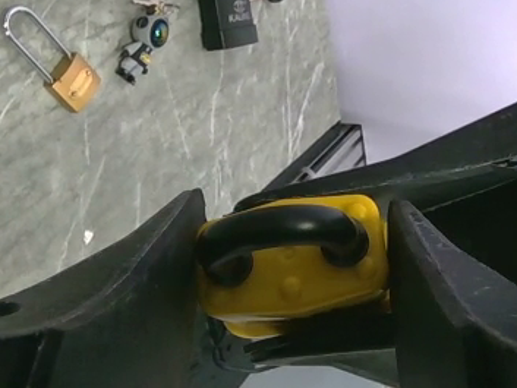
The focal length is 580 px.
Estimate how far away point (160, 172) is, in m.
0.451
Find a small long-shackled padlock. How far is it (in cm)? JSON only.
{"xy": [72, 81], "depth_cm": 35.9}
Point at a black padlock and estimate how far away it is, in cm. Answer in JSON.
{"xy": [229, 27], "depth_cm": 48.5}
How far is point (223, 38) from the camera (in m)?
0.480
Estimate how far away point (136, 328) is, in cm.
8.5
